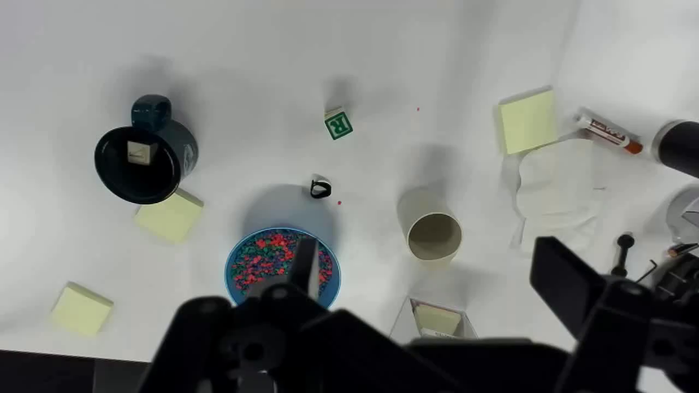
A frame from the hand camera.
what is distance of the black cup near x=183, y=147 to the camera
Measure in mm. Leave out the unit. 543
Camera-to-spot at pixel x=132, y=20 range in mm? Leave out the unit. 531
Please identify which of the spot at pixel x=645, y=266 and the spot at pixel x=10, y=58 is nearest the camera. spot at pixel x=10, y=58
Does the spot at pixel x=329, y=254 sit beyond the 1400 millimeters mark from the camera? Yes or no? no
Tell me which of the spot at pixel x=614, y=109 and the spot at pixel x=548, y=289 is more distant from the lens. spot at pixel x=614, y=109
Estimate how far the spot at pixel x=645, y=266 lies from the black cup near x=183, y=147 in the physical scene. Measure in mm. Leave out the unit. 789
Camera-to-spot at pixel x=567, y=190 range in mm? Leave out the unit. 646
